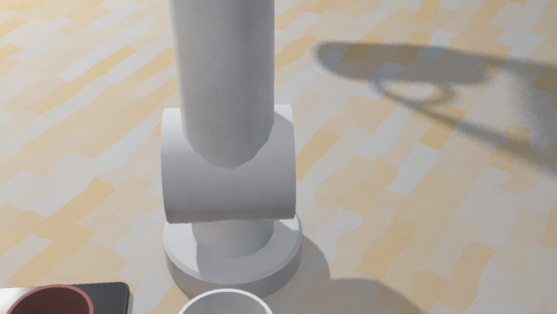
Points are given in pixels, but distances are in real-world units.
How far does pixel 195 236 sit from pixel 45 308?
6.16 inches

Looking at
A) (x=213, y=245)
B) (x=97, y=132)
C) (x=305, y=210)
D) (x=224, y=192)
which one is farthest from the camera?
(x=97, y=132)

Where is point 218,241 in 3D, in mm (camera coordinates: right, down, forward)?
(-55, 77, 673)

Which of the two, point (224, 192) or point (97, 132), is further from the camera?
point (97, 132)

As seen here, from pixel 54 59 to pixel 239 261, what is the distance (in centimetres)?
49.7

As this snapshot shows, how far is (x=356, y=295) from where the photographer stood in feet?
2.282

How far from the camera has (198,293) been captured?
2.243 feet

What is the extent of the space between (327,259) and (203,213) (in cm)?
15.9

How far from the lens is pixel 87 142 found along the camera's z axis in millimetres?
878

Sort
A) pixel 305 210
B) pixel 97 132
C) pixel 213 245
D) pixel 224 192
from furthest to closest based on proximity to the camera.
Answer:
1. pixel 97 132
2. pixel 305 210
3. pixel 213 245
4. pixel 224 192

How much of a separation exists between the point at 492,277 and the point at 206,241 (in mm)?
281

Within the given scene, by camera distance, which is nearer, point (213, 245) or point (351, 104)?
point (213, 245)

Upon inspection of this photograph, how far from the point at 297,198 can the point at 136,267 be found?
0.621 feet

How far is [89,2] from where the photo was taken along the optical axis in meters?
1.156

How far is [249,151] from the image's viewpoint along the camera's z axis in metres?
0.607

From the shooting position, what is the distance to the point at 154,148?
0.868 meters

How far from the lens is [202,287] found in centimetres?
67.6

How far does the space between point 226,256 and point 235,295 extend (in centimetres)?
10.9

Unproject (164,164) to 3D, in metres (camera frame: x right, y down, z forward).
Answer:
(-0.095, 0.006, 0.611)

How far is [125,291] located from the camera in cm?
68.8

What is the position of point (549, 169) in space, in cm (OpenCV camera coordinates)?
(31.1, 1.5, 84.0)

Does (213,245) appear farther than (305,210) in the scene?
No

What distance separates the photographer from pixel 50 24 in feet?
3.610
